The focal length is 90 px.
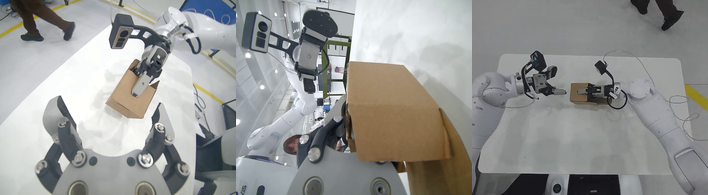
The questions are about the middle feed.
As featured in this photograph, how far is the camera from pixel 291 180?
314 millimetres

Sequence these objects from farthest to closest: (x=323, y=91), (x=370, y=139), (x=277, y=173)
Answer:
(x=323, y=91)
(x=277, y=173)
(x=370, y=139)

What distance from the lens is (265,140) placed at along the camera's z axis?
39.5 centimetres

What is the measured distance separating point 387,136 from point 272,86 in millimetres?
6079

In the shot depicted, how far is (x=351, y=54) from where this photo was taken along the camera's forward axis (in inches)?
18.33

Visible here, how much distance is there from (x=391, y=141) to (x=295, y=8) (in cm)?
737.5

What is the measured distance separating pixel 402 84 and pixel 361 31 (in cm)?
32.7

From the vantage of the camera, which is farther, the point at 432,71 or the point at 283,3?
the point at 283,3

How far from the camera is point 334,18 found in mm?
1182

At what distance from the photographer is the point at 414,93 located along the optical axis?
0.09 metres

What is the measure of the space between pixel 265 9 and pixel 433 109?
6.59 metres

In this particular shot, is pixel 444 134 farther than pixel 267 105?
No

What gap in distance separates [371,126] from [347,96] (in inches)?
1.22

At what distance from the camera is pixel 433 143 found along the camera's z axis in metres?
0.06

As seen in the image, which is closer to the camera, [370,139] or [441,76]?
[370,139]

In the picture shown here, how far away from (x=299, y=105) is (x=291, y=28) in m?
7.08

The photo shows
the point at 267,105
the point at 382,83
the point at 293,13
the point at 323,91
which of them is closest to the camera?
the point at 382,83

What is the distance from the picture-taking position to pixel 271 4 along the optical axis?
147.68 inches

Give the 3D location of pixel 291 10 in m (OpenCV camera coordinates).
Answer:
(-3.510, -4.741, 4.642)

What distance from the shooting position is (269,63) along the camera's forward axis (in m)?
4.19

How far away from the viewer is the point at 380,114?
0.221 feet

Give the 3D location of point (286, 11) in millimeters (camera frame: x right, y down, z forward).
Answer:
(-3862, -4708, 4609)

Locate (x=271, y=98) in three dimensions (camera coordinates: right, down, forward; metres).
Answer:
(-4.182, 0.325, 4.278)
